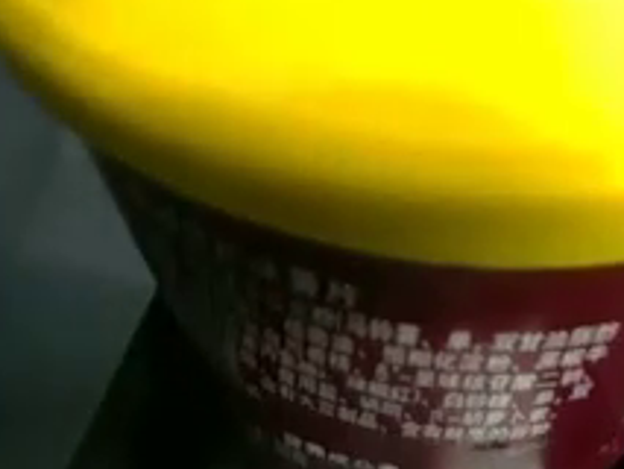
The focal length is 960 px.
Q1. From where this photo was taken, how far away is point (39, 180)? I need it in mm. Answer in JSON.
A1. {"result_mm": 287}

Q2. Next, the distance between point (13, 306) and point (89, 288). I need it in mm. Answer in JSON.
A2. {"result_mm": 21}

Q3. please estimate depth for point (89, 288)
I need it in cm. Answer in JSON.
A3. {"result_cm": 27}

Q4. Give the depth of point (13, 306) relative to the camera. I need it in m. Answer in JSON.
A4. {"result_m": 0.27}

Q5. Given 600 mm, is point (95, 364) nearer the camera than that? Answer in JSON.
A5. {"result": true}

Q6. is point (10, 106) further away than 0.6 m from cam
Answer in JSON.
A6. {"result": false}

